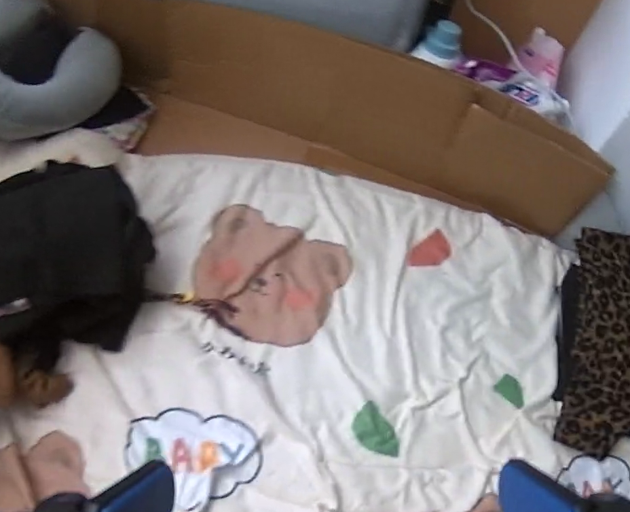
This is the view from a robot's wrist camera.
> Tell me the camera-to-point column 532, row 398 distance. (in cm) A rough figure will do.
About 60 cm.
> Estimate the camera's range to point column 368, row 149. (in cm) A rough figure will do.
About 75 cm.
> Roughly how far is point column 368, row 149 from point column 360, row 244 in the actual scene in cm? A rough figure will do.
About 16 cm.
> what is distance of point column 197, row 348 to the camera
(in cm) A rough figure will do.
About 58 cm.
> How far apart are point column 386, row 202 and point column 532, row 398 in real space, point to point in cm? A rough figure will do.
About 34 cm.
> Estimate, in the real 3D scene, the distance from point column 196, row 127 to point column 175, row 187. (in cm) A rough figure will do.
About 13 cm.
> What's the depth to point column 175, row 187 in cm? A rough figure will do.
About 68 cm.
